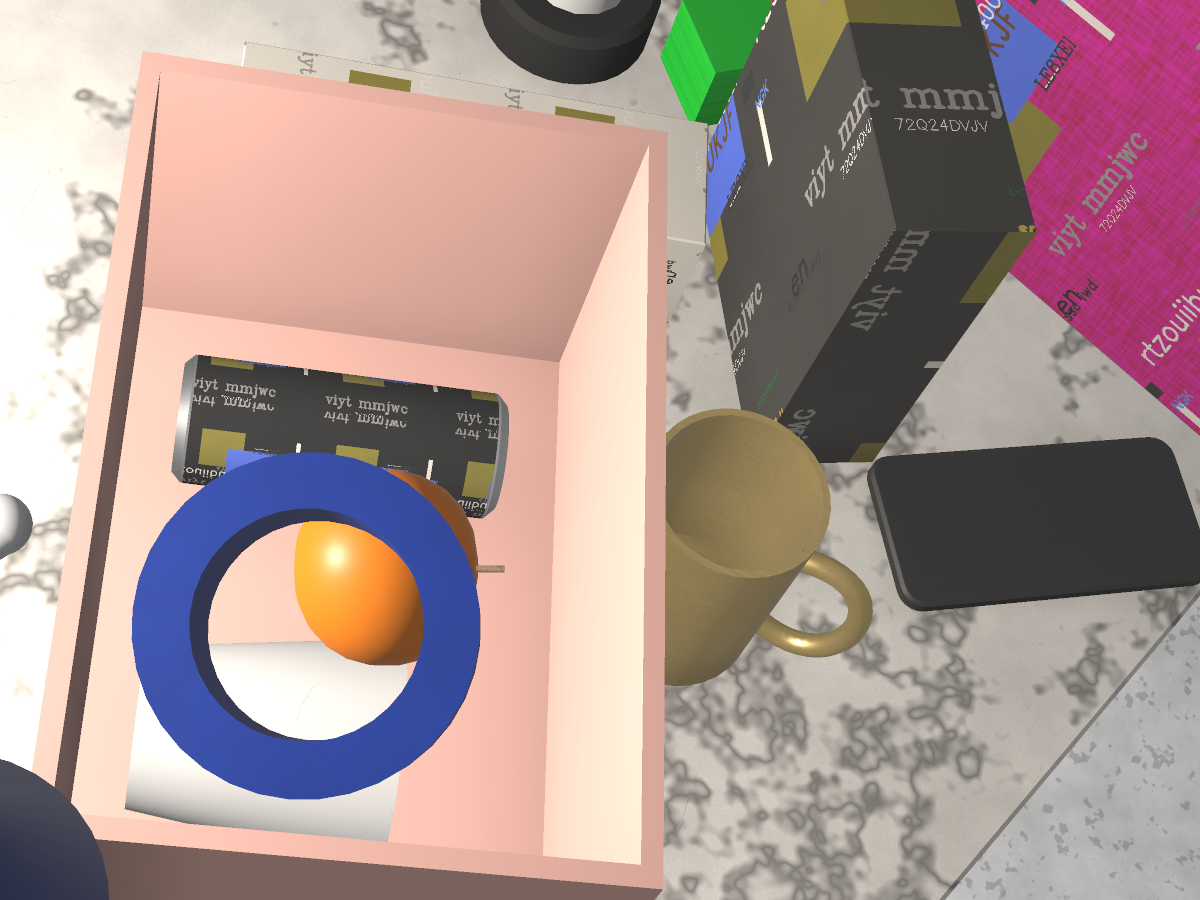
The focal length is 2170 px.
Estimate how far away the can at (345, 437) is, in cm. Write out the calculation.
Physical size ≈ 13.3 cm
Edge pixels: (178, 417), (506, 458)
Apparent size = √((506 - 178)² + (458 - 417)²) = 331 px
Depth = focal length · physical size / apparent size = 2170 · 13.3 / 331 = 87.2 cm
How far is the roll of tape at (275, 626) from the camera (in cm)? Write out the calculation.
Physical size ≈ 11.2 cm
Edge pixels: (132, 626), (479, 626)
Apparent size = 479 - 132 = 347 px
Depth = focal length · physical size / apparent size = 2170 · 11.2 / 347 = 70.0 cm
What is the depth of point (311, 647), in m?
0.81
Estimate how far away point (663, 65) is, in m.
1.07
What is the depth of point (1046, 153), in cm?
130.3
